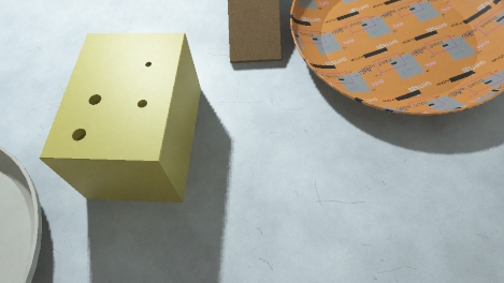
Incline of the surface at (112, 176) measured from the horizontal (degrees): 90
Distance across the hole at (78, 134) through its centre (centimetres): 1
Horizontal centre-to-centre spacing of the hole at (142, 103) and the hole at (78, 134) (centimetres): 4
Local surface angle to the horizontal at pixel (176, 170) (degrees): 90
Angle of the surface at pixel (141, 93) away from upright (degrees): 90
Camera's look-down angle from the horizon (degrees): 61
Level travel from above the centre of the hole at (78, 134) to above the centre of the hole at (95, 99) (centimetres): 3
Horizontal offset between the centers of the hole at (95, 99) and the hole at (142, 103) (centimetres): 3
